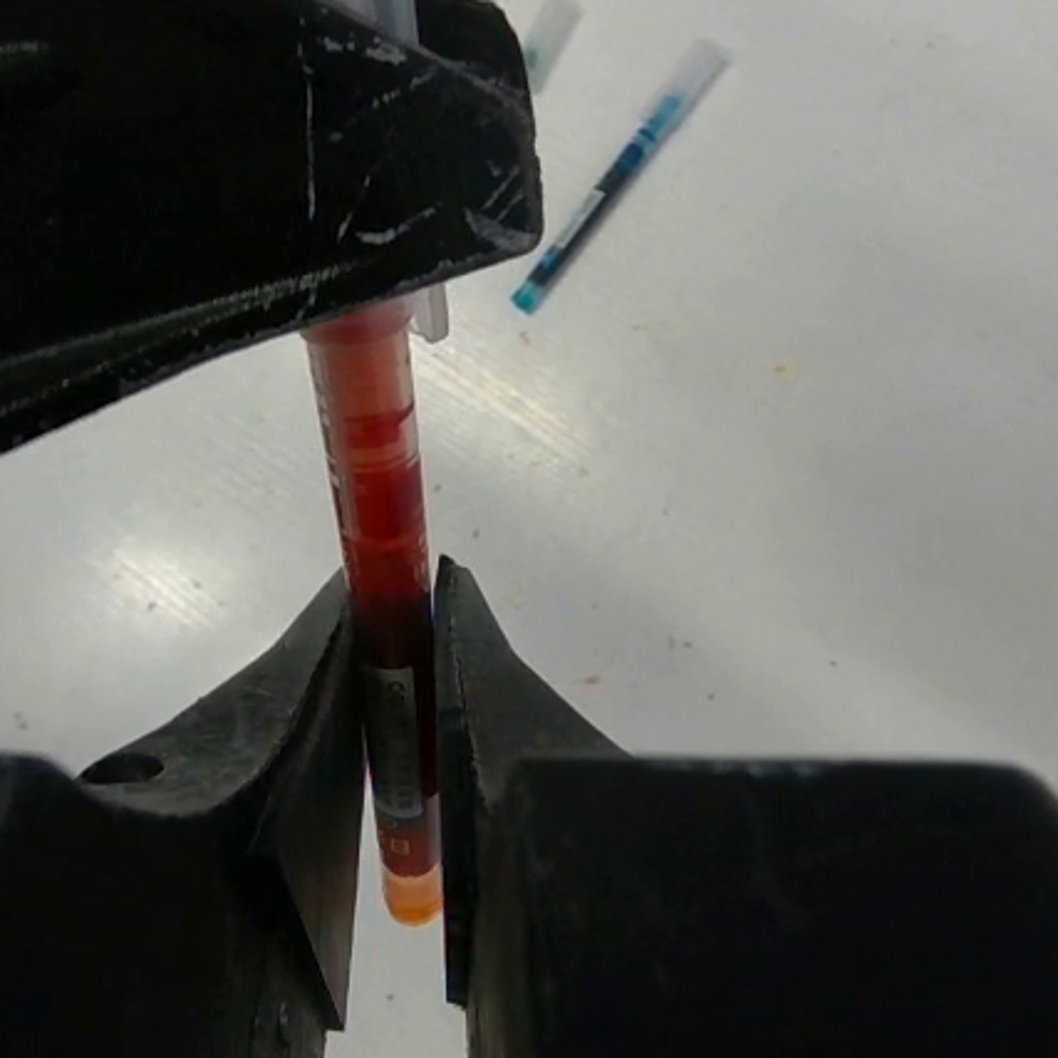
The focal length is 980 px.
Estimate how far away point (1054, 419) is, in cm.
38.1
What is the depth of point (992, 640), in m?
0.38
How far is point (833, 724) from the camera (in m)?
0.38
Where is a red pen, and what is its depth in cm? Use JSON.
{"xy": [377, 474], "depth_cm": 10.4}
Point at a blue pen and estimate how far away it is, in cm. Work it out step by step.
Position in the image: (618, 177)
Edges: (524, 310), (716, 46)
Apparent size = √((716 − 524)² + (310 − 46)²) = 326 px
True size ≈ 14.4 cm
Depth = focal length × true size / apparent size = 980 × 14.4 / 326 = 43.3 cm
